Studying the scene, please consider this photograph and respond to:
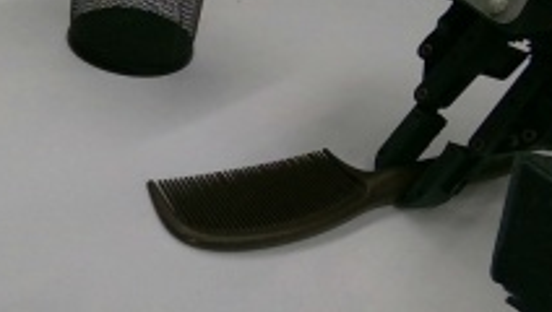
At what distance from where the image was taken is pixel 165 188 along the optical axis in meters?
0.262

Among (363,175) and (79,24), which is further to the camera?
(79,24)

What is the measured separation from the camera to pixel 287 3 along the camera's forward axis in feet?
1.622

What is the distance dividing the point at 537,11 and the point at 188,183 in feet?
0.528

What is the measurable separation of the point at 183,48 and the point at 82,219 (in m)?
0.150

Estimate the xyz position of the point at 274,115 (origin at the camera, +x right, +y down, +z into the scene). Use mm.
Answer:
(-2, -24, 346)

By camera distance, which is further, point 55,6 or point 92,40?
point 55,6

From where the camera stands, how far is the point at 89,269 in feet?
0.712

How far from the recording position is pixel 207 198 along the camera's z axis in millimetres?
265

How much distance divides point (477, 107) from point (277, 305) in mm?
254

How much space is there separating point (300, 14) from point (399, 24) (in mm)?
94

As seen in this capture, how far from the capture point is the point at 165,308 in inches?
8.43

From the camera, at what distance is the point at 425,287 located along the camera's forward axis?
26.6cm

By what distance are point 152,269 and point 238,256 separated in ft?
0.129

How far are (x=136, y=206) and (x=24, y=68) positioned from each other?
0.420 feet

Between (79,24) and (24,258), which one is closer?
(24,258)

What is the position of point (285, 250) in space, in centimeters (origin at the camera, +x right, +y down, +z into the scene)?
(0.3, 4.3, 25.8)

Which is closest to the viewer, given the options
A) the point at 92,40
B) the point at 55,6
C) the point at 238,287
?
the point at 238,287

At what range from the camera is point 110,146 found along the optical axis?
0.280 m

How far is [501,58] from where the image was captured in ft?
0.944

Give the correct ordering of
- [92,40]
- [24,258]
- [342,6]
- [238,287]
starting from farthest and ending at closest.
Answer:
[342,6], [92,40], [238,287], [24,258]

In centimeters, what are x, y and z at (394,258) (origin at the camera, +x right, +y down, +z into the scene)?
(5.4, 4.8, 27.6)

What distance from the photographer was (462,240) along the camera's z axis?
0.301 metres
